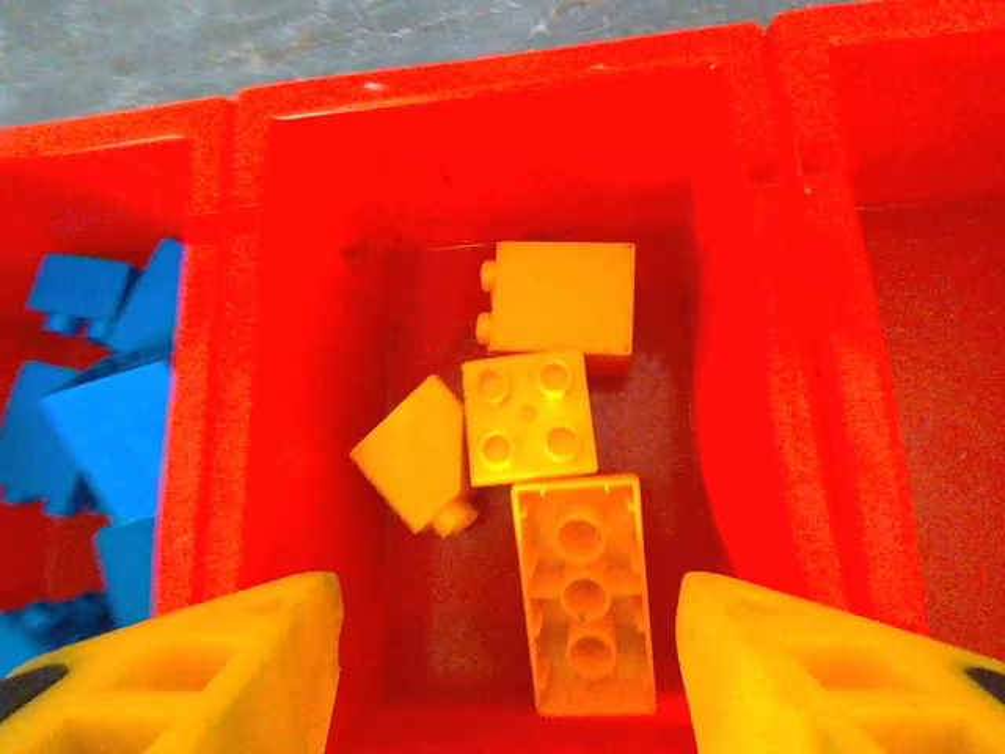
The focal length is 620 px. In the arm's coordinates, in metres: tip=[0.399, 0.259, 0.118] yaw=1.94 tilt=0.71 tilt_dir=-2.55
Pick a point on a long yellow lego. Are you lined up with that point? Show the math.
Long yellow lego: at (584, 589)
Where the gripper would land, going straight down: (558, 568)
Offset right in the picture: about 0.006 m
Offset up in the picture: about -0.006 m
Picture right, in the arm's axes = (cos(yaw), sin(yaw)) = (cos(1.94), sin(1.94)) = (-0.361, 0.933)
Picture up, in the arm's axes = (-sin(yaw), cos(yaw)) = (-0.933, -0.361)
Move = offset right * picture right + offset up * picture up = 0.006 * (-0.361, 0.933) + (-0.006) * (-0.933, -0.361) = (0.003, 0.008) m
Goal = tip + move = (0.399, 0.259) + (0.003, 0.008) = (0.402, 0.267) m
Length of the move = sqrt(0.003^2 + 0.008^2) = 0.009 m
Lined up (within 0.02 m)? 0.009 < 0.02, so yes
